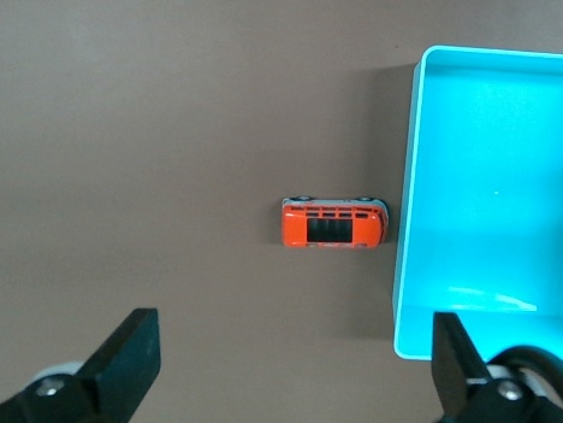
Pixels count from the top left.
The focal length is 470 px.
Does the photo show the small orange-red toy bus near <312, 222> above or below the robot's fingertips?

Above

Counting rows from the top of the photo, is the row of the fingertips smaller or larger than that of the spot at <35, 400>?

Smaller

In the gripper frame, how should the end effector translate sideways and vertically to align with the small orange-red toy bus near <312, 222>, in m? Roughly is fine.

Left 0.01 meters, down 0.06 meters

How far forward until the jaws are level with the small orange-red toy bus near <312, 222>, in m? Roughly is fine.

0.34 meters

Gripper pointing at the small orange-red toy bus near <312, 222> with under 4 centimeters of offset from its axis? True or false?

False

